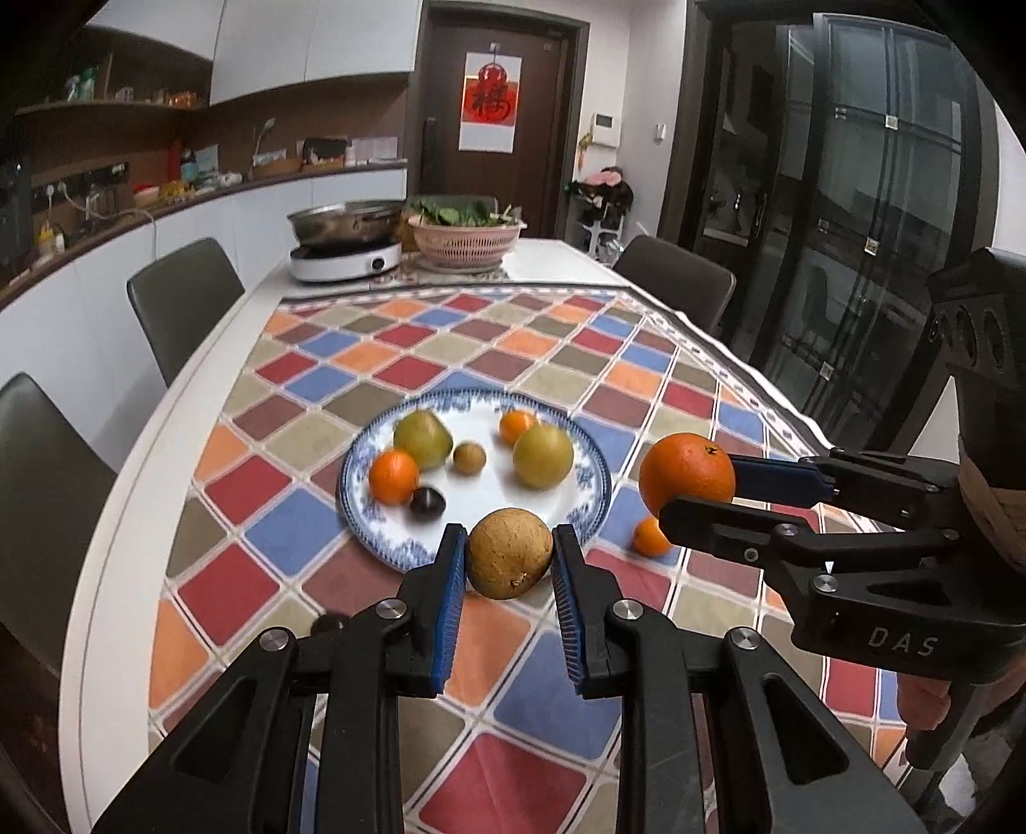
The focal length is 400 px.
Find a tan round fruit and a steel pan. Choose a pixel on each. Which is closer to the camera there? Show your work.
Tan round fruit: at (511, 550), depth: about 10.4 cm
Steel pan: at (347, 226), depth: about 63.1 cm
Depths: 10.4 < 63.1
Answer: tan round fruit
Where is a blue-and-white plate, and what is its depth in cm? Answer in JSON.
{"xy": [379, 522], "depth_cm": 26.8}
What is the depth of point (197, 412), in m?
0.36
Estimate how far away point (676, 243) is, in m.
1.74
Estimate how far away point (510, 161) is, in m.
1.98
